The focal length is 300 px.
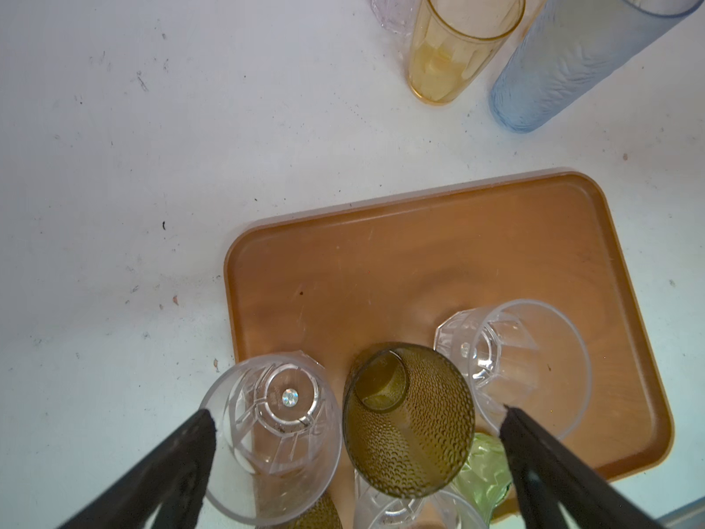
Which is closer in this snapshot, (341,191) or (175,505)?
(175,505)

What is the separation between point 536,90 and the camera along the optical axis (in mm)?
259

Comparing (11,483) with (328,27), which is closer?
(11,483)

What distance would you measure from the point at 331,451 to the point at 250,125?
0.888 ft

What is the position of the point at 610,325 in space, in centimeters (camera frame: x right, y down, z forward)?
(25.8, 5.7, 29.1)

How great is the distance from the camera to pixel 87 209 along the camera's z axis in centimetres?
26.6

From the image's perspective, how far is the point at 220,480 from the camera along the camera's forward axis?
170 millimetres

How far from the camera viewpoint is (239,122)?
28.9 centimetres

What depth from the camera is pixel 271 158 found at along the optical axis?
0.287 m

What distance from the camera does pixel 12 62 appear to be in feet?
0.913

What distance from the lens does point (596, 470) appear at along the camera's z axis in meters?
0.270

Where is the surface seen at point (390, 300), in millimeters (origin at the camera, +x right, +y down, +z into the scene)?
(36, 31, 275)

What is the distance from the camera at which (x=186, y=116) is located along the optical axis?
28.6 centimetres

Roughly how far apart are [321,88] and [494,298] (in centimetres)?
26.2

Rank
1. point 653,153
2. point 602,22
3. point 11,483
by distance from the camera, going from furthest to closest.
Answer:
point 653,153
point 11,483
point 602,22

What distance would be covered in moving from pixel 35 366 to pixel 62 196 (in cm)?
13.4

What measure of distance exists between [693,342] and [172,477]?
45.8cm
